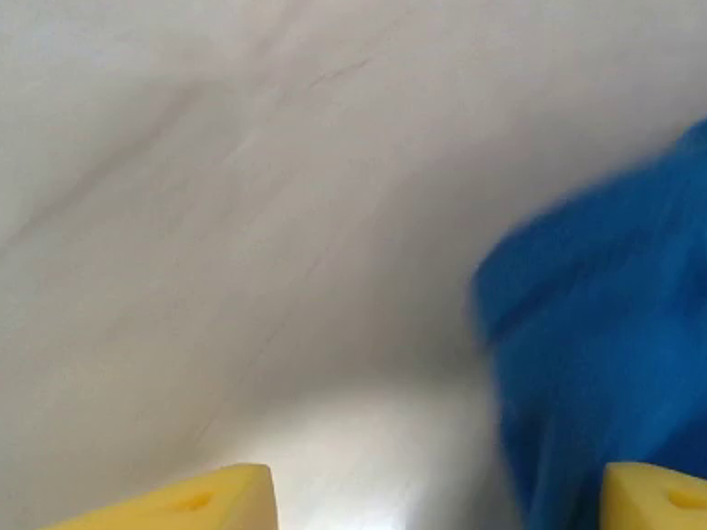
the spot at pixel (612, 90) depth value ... 11.7cm
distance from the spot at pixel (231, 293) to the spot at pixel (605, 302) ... 5.4cm
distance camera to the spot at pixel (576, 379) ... 9.9cm
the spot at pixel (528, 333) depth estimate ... 10.3cm
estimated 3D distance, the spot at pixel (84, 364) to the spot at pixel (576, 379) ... 6.7cm
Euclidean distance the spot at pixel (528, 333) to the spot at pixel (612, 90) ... 4.6cm
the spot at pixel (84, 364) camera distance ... 10.0cm
